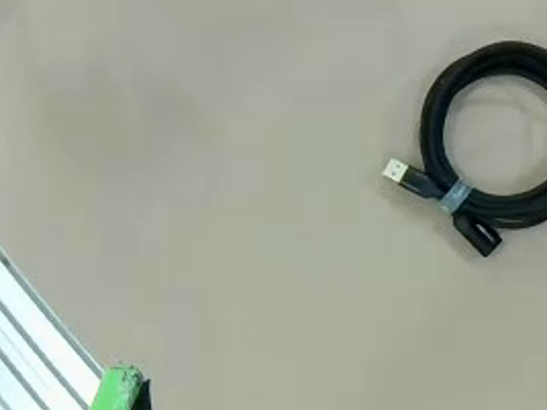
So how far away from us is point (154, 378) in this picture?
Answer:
Maybe 0.472m.
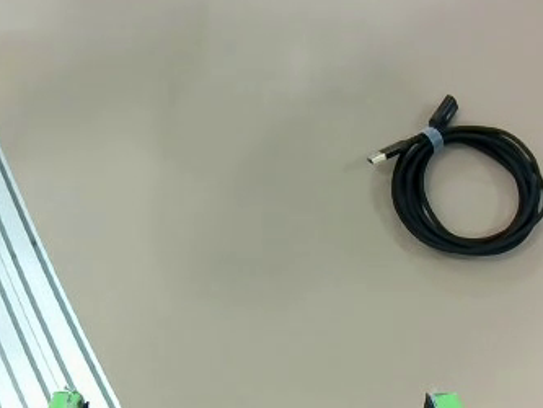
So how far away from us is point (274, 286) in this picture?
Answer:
Maybe 0.458m.
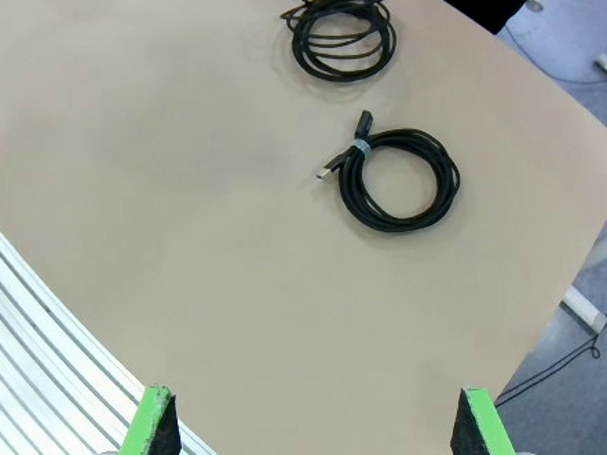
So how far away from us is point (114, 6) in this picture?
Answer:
Maybe 0.597m.
